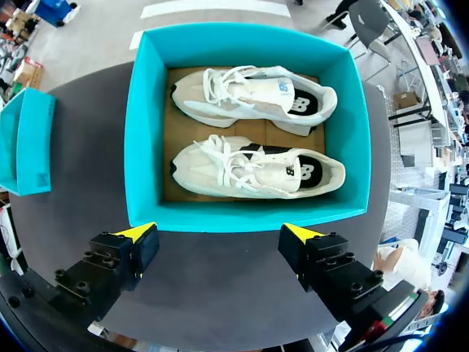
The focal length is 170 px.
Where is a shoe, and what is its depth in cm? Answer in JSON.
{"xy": [218, 166], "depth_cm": 24.9}
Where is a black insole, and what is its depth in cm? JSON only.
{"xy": [304, 105], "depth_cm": 28.6}
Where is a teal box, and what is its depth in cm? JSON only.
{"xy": [198, 44], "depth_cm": 24.4}
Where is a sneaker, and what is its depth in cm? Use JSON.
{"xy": [221, 97], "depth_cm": 23.5}
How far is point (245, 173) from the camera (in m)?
0.243
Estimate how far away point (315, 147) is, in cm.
33.4
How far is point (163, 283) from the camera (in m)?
0.341
